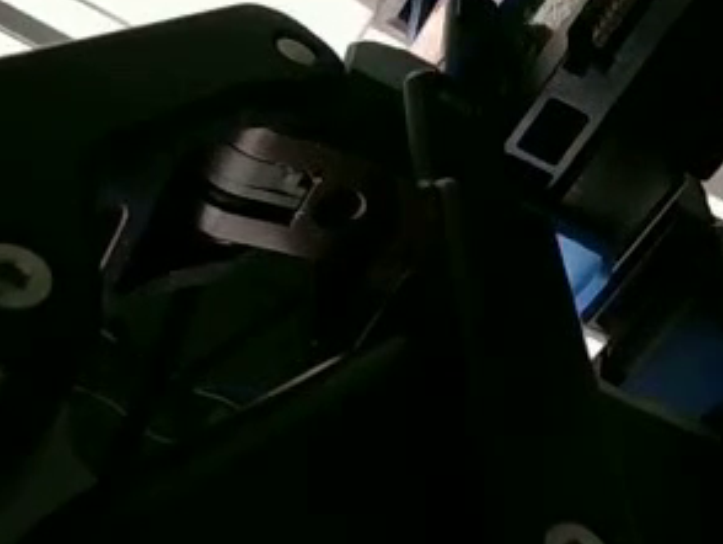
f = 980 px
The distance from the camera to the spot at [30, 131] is 0.08m.
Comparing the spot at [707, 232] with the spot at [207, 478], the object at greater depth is the spot at [707, 232].
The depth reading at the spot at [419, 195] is 0.10m.
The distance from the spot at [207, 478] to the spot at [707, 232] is 0.08m.
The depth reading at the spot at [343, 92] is 0.11m.
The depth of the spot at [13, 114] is 0.08m.
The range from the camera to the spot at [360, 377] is 0.08m.
